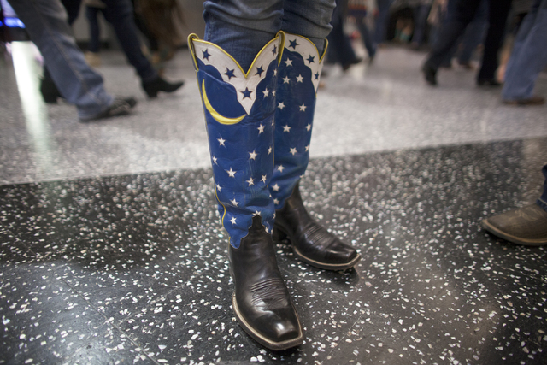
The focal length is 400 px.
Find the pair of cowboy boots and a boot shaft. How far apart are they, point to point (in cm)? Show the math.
Pair of cowboy boots: pixel (266, 175), depth ≈ 62.1 cm
Boot shaft: pixel (240, 132), depth ≈ 57.4 cm
Difference across the image ≈ 7.2 cm
Depth difference = 62.1 − 57.4 = 4.7 cm
Total distance = √(difference across the image² + depth difference²) = √(7.2² + 4.7²) = 8.6 cm
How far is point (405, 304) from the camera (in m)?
0.648
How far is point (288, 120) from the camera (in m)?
0.696
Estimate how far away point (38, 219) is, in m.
0.836
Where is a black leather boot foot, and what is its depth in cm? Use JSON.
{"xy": [262, 292], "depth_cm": 61.0}
